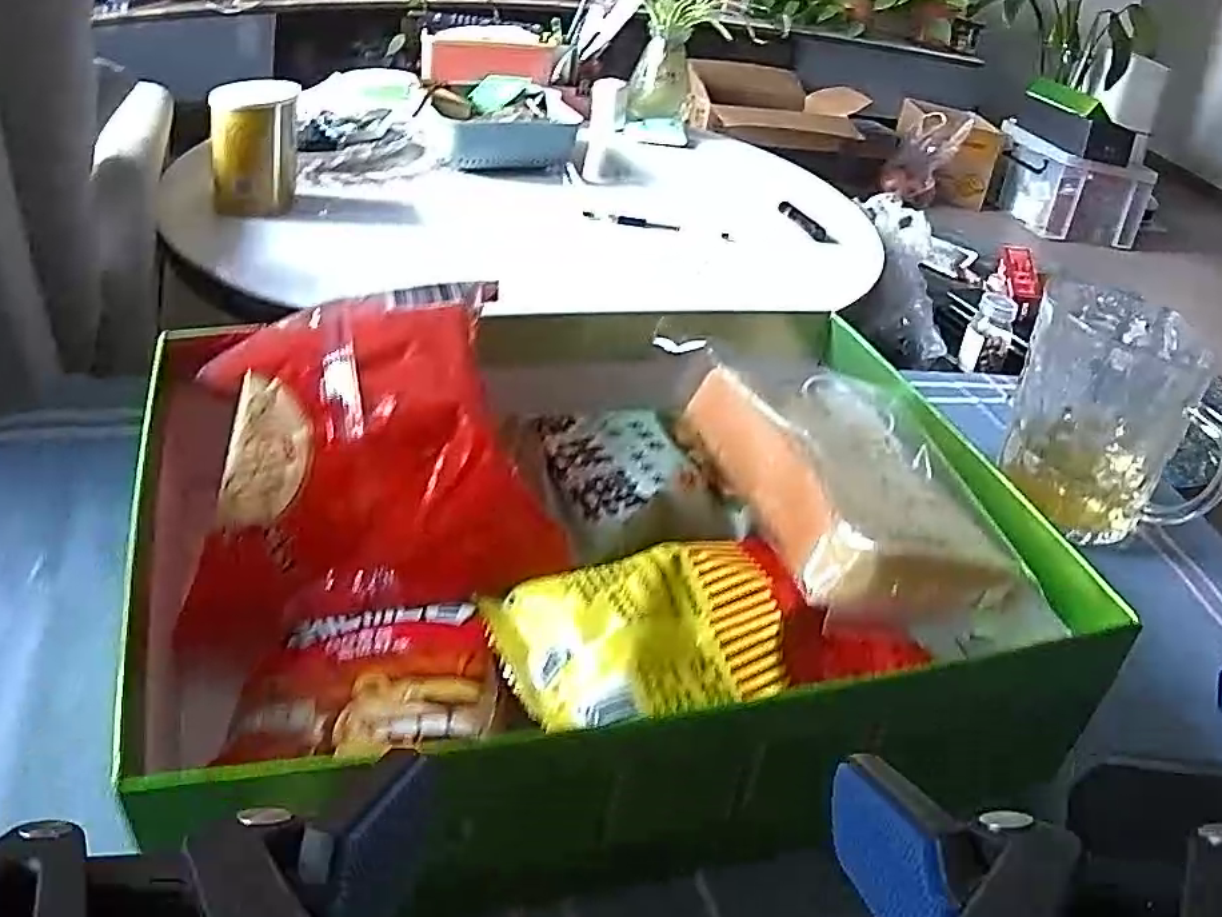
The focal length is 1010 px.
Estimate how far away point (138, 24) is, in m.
1.828
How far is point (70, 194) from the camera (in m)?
0.516
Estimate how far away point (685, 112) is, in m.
1.246
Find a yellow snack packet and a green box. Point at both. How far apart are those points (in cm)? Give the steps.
Yellow snack packet: pixel (667, 630), depth ≈ 28.1 cm
Green box: pixel (542, 816), depth ≈ 22.7 cm
Gap across the image ≈ 5.0 cm
Depth gap = 28.1 - 22.7 = 5.4 cm
Straight-line distance = √(gap across the image² + depth gap²) = √(5.0² + 5.4²) = 7.4 cm
